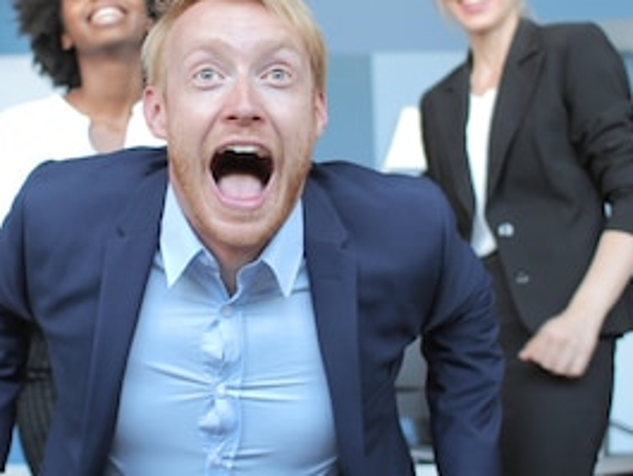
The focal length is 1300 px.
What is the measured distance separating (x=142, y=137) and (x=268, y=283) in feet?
2.72

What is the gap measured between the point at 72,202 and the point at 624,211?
1.03m

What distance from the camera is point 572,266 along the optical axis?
2.26m

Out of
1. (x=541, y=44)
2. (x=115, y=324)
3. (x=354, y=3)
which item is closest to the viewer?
(x=115, y=324)

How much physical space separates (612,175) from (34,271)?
1093 millimetres

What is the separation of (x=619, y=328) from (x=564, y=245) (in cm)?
17

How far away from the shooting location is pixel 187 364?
1.55 metres

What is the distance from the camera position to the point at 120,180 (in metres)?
1.63

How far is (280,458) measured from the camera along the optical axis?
5.09 feet

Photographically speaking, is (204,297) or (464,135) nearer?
(204,297)

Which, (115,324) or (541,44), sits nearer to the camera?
(115,324)

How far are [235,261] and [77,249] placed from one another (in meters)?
0.20

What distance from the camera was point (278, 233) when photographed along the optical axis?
1588 mm

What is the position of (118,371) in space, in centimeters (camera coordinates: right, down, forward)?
(-23, 15, 149)

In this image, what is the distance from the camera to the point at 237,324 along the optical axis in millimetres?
1564

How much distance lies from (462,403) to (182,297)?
1.22 ft

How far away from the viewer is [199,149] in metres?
1.58

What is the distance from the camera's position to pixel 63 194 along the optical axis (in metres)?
1.60

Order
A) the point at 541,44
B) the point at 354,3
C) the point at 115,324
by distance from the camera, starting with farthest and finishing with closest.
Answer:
the point at 354,3
the point at 541,44
the point at 115,324

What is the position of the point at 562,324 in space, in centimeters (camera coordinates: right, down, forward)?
(39, 14, 212)

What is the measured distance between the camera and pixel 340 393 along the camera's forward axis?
4.95 feet

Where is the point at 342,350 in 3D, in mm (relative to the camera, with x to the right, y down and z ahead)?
(30, 130, 1518)

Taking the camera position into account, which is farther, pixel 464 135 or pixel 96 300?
pixel 464 135
